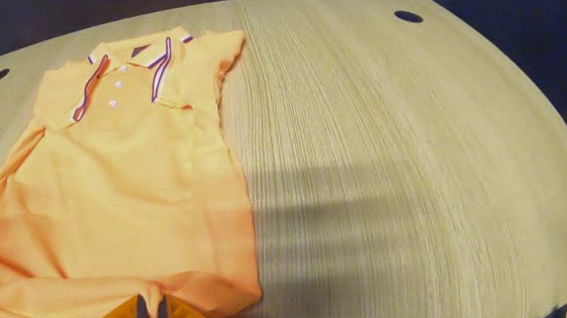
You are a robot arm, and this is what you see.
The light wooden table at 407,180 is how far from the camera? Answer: 273 mm
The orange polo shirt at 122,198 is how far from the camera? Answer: 244 mm
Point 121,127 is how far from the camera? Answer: 306 mm
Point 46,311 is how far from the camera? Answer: 134 mm
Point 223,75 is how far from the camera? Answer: 375 mm
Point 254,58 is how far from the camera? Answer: 406 mm
